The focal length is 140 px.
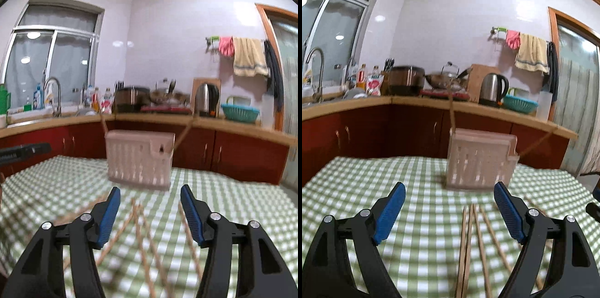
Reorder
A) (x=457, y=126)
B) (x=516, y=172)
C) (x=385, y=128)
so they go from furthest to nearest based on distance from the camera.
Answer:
(x=385, y=128), (x=457, y=126), (x=516, y=172)

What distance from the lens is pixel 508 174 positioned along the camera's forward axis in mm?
352

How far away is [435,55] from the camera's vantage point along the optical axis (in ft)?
3.775

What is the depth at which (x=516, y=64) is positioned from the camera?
933 mm

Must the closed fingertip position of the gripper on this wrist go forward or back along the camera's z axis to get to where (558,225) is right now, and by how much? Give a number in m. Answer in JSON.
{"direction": "back", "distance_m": 0.072}

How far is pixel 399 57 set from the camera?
1246mm

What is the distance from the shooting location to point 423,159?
516 mm

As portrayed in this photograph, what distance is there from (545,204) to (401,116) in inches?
33.32

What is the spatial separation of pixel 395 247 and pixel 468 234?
13.4cm

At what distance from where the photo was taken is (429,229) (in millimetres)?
232

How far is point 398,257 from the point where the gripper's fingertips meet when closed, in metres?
0.164

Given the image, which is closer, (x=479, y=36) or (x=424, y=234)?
(x=424, y=234)

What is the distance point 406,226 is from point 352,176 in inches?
9.15

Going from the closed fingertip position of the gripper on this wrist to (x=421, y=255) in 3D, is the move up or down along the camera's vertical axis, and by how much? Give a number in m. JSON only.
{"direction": "down", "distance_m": 0.138}

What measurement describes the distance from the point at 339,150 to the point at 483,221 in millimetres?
636

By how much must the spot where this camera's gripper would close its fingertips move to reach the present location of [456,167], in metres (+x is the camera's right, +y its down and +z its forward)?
(0.013, 0.009, 0.195)

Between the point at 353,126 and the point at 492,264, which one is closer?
the point at 492,264

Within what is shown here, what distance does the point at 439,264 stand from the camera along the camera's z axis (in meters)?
0.166

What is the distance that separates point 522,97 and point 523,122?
41.6 cm

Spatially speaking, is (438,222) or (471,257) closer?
(471,257)

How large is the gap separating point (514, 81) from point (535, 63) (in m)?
0.265

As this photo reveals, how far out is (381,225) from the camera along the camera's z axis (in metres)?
0.066

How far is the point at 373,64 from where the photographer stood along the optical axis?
3.606 ft

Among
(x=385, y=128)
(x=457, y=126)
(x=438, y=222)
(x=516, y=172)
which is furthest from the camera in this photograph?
(x=385, y=128)

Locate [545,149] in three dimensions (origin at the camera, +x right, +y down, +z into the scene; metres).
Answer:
(0.510, 0.004, 0.644)

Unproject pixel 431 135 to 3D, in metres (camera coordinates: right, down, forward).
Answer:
(-0.111, -0.077, 0.806)

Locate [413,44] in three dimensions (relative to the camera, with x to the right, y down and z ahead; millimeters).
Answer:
(-400, -1108, 1161)
